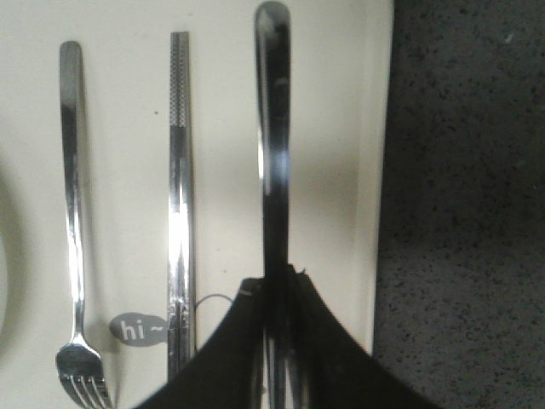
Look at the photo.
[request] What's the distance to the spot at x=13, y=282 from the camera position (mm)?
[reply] 216 mm
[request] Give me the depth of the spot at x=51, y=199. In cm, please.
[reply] 20.7 cm
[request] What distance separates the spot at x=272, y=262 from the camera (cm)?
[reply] 10.8 cm
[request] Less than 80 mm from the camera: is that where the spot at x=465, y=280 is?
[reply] No
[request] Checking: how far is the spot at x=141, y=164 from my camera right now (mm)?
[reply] 199 mm
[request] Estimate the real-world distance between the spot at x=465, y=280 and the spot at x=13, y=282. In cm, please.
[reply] 22.1 cm
